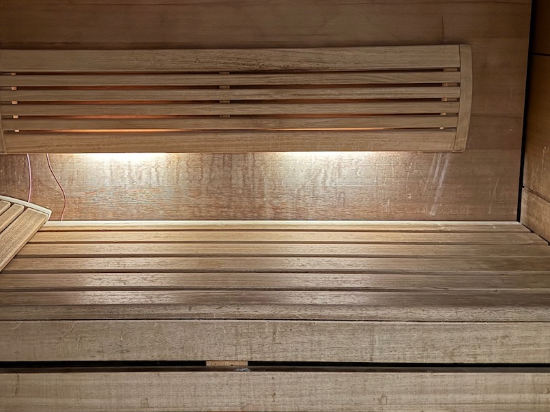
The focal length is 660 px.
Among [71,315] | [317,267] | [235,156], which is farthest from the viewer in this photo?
[235,156]

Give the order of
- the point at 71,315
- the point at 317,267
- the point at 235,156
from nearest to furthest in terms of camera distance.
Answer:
the point at 71,315
the point at 317,267
the point at 235,156

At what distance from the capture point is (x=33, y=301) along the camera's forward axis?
2211 millimetres

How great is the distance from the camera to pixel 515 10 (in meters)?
2.93

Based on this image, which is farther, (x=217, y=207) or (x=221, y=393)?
(x=217, y=207)

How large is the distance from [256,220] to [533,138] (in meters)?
1.30

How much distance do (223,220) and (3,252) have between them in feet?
3.43

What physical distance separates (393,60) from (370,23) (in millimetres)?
190

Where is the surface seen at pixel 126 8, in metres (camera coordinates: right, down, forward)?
(-0.65, -0.86, 2.75)

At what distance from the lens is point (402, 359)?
91.9 inches

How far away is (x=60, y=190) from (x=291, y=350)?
4.68 feet

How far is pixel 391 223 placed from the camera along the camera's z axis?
125 inches

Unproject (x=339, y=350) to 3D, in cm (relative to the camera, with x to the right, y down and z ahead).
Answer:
(21, 48, 230)

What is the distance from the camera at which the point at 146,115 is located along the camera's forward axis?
284 cm

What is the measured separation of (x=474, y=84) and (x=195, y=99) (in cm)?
125

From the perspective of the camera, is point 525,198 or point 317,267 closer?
point 317,267

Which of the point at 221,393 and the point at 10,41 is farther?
the point at 10,41

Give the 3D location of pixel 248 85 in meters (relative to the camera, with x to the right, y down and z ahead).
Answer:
(-0.12, -0.53, 2.84)

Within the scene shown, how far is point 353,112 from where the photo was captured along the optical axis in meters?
2.91

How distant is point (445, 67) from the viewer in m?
2.91

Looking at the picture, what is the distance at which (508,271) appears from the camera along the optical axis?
103 inches

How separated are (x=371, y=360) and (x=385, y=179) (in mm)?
1056

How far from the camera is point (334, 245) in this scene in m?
2.82
